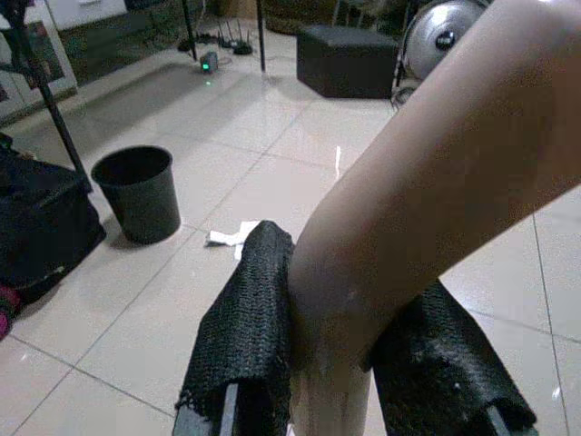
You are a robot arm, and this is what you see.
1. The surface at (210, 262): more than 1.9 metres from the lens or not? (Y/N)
N
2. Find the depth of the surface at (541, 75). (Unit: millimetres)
About 66 millimetres
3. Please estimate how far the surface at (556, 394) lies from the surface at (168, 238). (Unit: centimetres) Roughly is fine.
About 107 centimetres
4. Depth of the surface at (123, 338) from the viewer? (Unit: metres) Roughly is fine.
About 0.90 metres
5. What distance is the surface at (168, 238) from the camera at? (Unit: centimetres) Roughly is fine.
About 117 centimetres
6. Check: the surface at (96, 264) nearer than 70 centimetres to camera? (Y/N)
N
